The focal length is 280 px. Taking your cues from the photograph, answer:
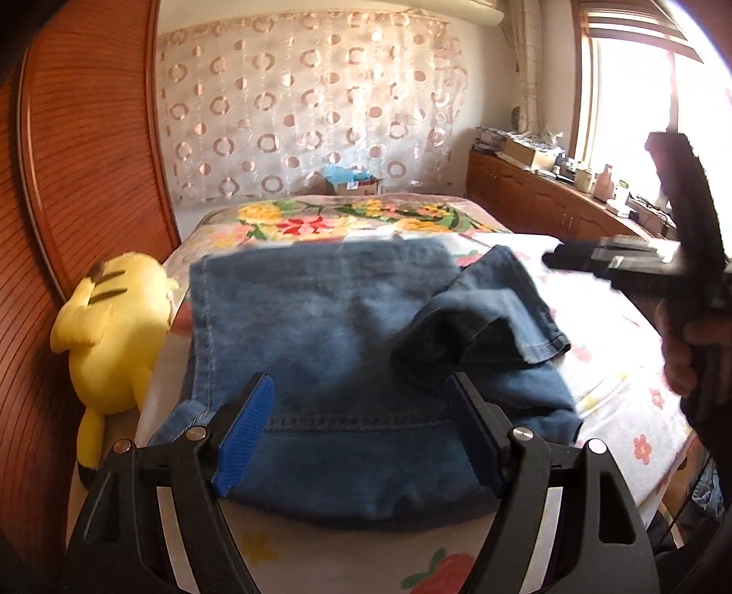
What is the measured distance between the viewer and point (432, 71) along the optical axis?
1.504 meters

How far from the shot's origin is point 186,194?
173.0 centimetres

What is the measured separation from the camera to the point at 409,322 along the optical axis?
0.774ft

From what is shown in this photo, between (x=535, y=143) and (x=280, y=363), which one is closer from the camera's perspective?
(x=280, y=363)

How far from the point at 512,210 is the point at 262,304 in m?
1.970

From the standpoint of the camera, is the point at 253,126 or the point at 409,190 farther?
the point at 409,190

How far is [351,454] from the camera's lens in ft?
0.508

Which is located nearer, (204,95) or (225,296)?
(225,296)

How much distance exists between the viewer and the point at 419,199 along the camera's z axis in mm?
1428

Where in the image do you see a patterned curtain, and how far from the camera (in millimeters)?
[311,105], 1578 millimeters

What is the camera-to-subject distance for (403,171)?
6.506 feet

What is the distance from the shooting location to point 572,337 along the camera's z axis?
10.03 inches

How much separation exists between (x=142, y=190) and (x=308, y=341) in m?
1.037

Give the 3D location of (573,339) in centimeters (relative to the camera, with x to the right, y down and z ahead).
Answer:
(24.1, 3.6, 25.3)

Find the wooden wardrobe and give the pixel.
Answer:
(87, 160)

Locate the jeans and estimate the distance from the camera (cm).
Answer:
[320, 347], 21.8 cm

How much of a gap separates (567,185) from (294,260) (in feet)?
6.193

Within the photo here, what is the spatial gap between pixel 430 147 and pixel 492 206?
25.94 inches

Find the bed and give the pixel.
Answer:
(608, 388)

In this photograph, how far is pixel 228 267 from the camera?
9.44 inches

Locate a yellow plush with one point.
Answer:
(107,333)

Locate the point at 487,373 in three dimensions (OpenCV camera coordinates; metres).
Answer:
(0.094, 0.049, 0.190)
